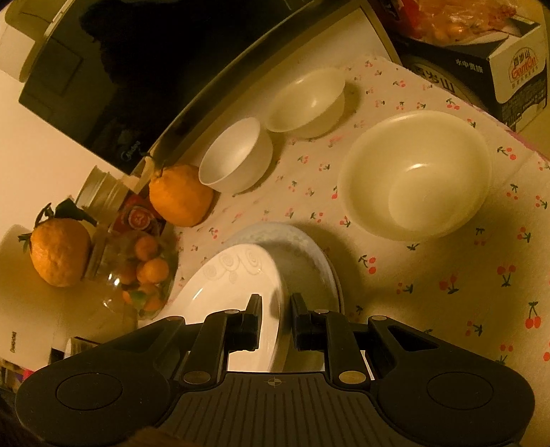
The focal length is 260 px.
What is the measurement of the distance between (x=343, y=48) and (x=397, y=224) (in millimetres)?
316

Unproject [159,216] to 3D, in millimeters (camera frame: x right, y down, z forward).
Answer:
(-196, -13, 422)

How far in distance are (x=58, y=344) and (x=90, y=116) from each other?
1.103 feet

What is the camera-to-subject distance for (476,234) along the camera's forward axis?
146 mm

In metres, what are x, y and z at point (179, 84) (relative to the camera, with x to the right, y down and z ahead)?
(-0.120, -0.178, 0.290)

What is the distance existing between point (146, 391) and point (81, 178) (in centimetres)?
49.2

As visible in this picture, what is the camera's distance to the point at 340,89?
268 millimetres

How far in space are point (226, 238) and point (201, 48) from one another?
0.794 ft

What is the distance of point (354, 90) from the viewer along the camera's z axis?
12.03 inches

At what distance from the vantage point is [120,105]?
28.2 cm

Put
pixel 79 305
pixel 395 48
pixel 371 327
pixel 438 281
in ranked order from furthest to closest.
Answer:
1. pixel 395 48
2. pixel 79 305
3. pixel 438 281
4. pixel 371 327

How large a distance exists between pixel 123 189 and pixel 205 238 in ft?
0.57

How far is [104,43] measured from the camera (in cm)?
21.7

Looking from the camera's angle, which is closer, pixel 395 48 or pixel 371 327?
pixel 371 327

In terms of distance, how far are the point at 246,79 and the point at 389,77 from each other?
0.664 ft

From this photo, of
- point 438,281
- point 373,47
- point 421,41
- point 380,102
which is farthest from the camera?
point 421,41

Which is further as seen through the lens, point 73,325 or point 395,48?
point 395,48

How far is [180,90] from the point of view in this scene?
0.30 m

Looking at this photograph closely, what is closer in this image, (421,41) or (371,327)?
(371,327)

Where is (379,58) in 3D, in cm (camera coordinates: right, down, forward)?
(14.5, -23.2, 29.8)

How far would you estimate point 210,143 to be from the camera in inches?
15.93

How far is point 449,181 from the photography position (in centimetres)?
17.5

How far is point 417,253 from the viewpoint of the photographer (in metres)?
0.17
